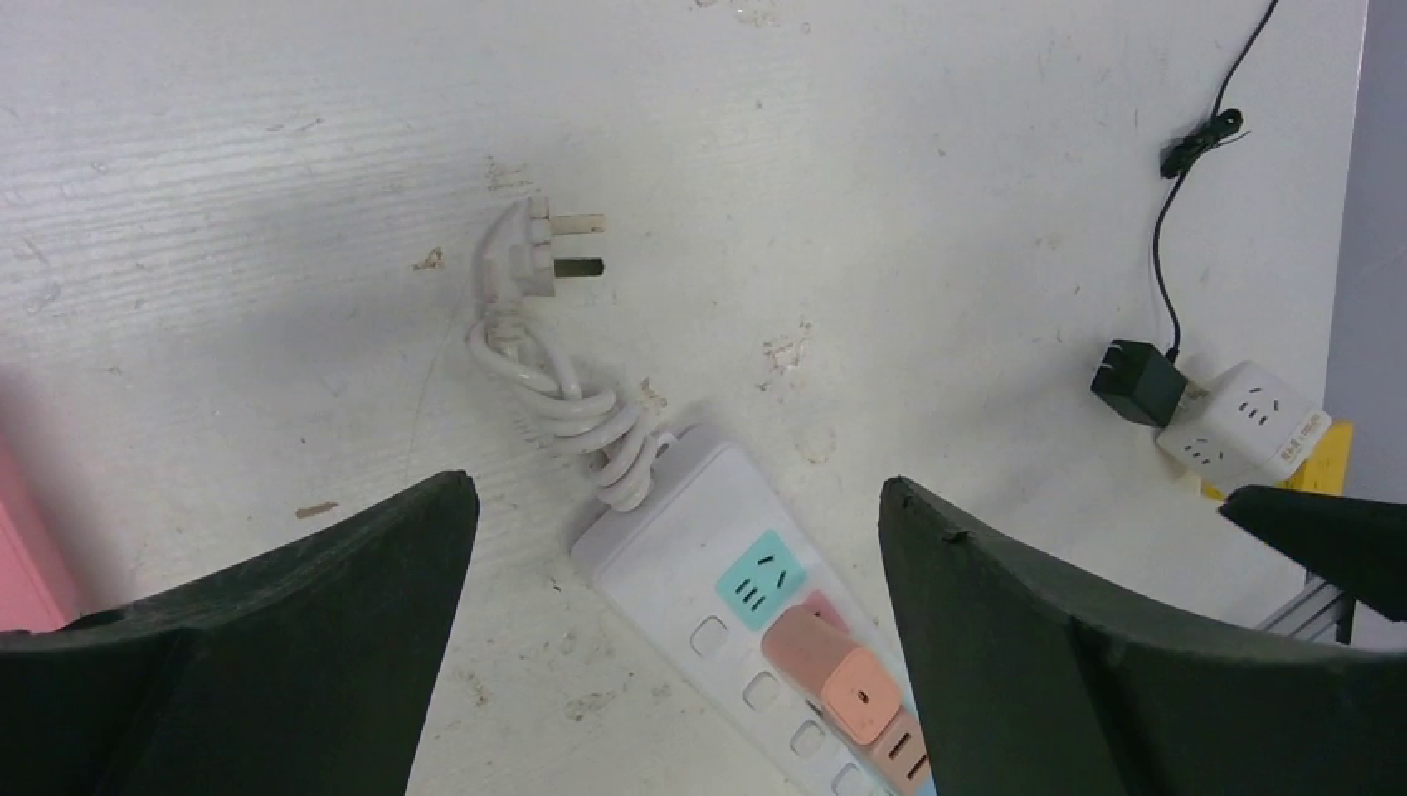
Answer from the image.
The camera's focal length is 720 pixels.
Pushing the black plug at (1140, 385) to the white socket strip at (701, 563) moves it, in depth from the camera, closer
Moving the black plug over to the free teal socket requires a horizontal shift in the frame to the left.
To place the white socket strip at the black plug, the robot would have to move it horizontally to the right in the image.
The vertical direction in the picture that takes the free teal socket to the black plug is up.
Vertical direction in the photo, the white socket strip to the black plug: up.
